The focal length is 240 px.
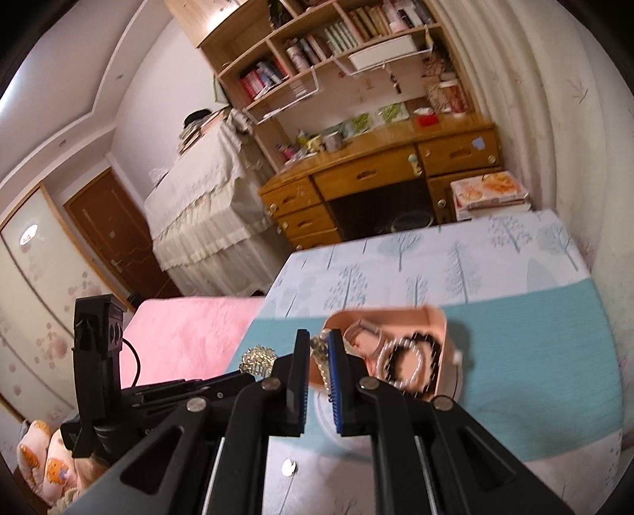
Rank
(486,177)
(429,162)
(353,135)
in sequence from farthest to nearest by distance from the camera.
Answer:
(353,135) → (429,162) → (486,177)

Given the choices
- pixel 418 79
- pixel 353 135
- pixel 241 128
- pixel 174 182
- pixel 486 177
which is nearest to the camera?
pixel 486 177

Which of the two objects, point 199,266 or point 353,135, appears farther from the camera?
point 199,266

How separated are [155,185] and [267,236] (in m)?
1.349

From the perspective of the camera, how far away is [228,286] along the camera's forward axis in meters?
1.744

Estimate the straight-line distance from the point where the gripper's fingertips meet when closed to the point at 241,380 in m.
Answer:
0.110

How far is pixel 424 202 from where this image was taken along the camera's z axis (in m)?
1.049

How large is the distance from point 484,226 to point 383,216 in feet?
3.125

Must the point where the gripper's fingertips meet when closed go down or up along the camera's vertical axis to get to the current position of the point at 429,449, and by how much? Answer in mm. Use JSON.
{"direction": "down", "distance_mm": 17}

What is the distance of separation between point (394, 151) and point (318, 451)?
3.190 feet

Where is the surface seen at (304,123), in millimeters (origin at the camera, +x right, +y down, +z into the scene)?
(-86, -962, 1349)

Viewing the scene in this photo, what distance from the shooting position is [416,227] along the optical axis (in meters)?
1.202

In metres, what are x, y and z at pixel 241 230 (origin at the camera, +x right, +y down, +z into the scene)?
(-0.439, -0.242, 1.336)

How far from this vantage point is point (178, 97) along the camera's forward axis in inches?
52.44

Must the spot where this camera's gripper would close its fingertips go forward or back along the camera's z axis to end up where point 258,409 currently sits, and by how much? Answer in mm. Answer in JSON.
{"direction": "back", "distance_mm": 65}

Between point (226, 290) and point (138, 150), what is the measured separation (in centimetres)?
196.2

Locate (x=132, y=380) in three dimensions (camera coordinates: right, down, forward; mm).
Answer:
(-931, 537, 857)

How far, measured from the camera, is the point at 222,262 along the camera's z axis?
1.606 metres

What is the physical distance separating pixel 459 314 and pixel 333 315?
0.614ft

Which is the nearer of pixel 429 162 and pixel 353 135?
pixel 429 162

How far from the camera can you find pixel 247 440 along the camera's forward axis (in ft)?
0.165

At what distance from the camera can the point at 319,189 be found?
1.099 metres

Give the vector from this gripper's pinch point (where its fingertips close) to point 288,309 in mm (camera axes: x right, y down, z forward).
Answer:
(-62, 40, 366)

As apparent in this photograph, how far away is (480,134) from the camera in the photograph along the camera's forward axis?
63.9 centimetres

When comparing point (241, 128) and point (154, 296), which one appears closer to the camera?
point (241, 128)

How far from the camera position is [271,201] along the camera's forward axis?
1.236 meters

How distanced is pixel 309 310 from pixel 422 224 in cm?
96.3
